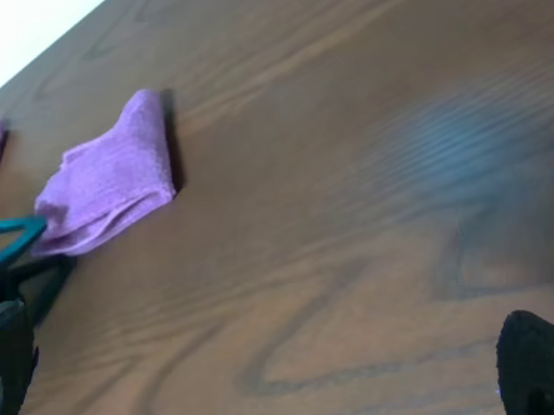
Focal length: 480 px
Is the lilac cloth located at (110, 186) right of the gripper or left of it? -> left
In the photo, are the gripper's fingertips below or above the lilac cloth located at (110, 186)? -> below
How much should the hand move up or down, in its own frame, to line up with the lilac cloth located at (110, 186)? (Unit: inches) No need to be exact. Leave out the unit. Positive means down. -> 5
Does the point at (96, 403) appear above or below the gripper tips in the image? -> below
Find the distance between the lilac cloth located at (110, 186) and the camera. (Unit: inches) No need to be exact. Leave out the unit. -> 17
